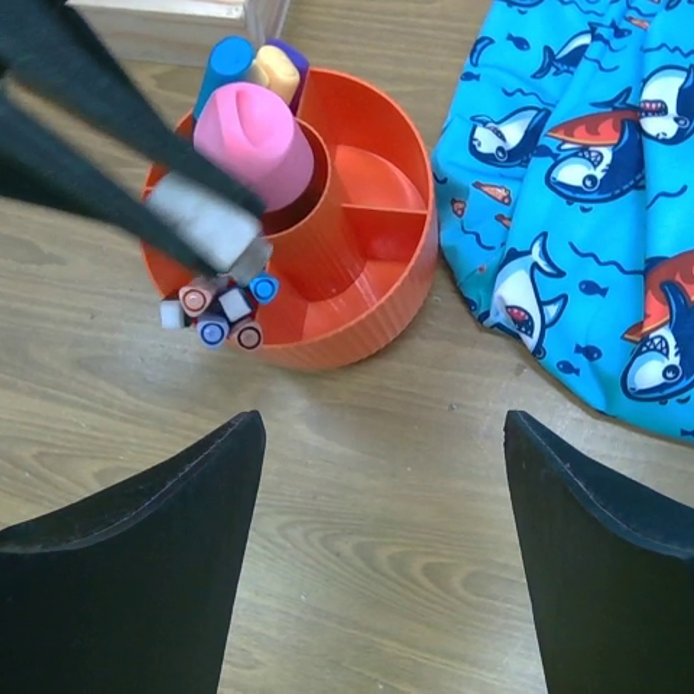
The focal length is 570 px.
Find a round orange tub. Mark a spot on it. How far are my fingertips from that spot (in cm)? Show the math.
Where the fingertips would meet: at (381, 425), depth ≈ 14.9 cm
Round orange tub: at (357, 245), depth ≈ 30.9 cm
Ahead = object depth - fingertip depth = 30.9 - 14.9 = 16.0 cm
Right of the fingertips ≈ -1.9 cm
Down from the fingertips ≈ -7.7 cm
Total distance = sqrt(ahead^2 + right^2 + down^2) = sqrt(16.0^2 + (-1.9)^2 + (-7.7)^2) = 17.9 cm
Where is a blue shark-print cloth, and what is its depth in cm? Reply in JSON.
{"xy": [652, 216], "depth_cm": 29.6}
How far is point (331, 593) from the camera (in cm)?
32.7
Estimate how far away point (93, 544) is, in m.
0.069
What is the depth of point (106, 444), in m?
0.362
